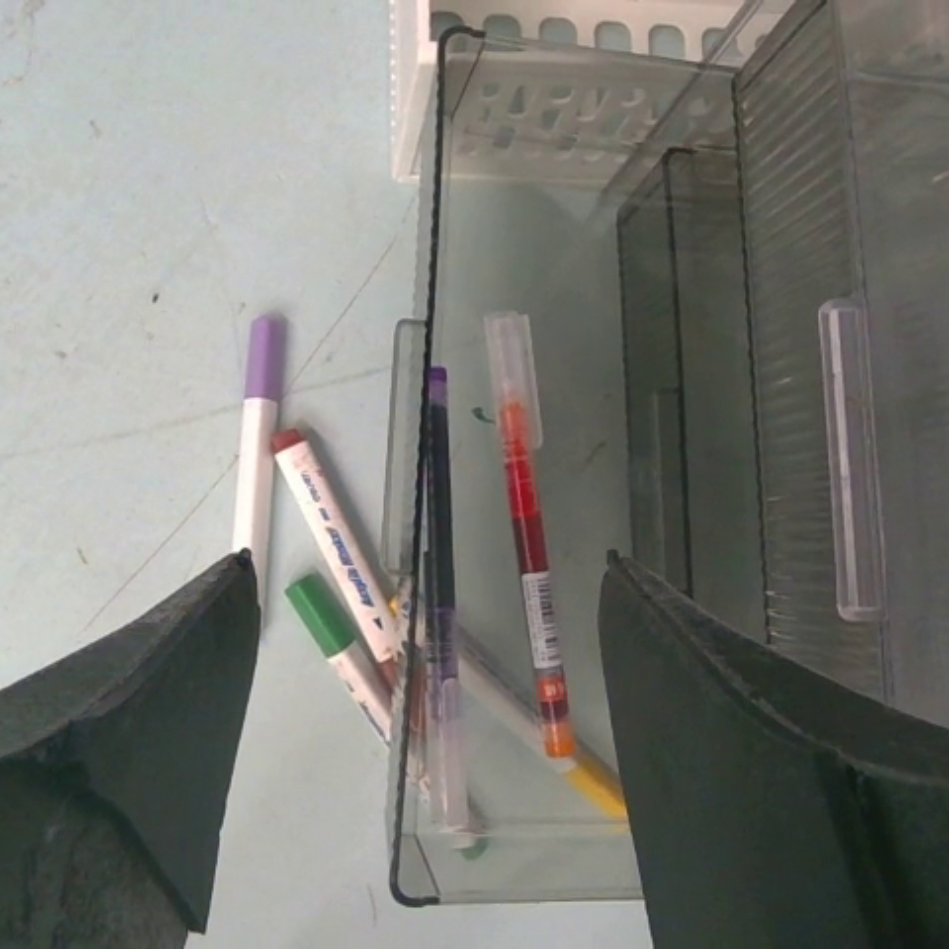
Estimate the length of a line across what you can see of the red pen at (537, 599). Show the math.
Real size ~ 14.2 cm
Edge pixels: (506, 312), (555, 758)
Size in the image = sqrt((555 - 506)**2 + (758 - 312)**2) = 449 px
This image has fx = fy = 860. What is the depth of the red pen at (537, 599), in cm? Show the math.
Depth = focal length * real size / size in the image = 860 * 14.2 / 449 = 27.2 cm
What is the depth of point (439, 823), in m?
0.316
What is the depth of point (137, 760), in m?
0.087
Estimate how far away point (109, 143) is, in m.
0.329
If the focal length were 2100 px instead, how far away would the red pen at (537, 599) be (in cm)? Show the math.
Depth = focal length * real size / size in the image = 2100 * 14.2 / 449 = 66.4 cm
